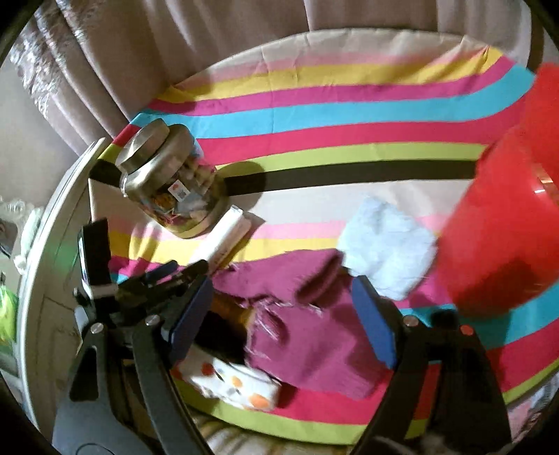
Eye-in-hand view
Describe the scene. Black gripper parts reach over a surface covered with brightly striped fabric. Several crumpled cloths and a few other objects lie on it, including a shiny container with a metal lid. A large red object is at the right edge, and greyish draped fabric is at the top.
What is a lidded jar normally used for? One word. Storage
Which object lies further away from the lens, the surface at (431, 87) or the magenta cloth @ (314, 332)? The surface at (431, 87) is further.
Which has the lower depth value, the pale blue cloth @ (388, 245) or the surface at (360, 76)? The pale blue cloth @ (388, 245), it seems.
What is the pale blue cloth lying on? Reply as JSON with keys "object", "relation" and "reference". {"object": "pale blue cloth", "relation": "on", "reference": "striped fabric"}
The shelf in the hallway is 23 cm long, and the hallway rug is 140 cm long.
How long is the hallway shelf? The hallway shelf is 23 cm long.
